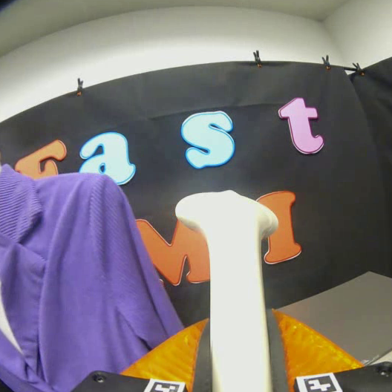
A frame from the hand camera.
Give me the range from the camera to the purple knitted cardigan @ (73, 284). About 219 mm.
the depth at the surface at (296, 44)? About 1165 mm.
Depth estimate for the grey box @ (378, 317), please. About 343 mm.
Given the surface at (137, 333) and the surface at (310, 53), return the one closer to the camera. The surface at (137, 333).
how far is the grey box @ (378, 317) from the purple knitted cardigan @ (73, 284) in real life About 561 mm.
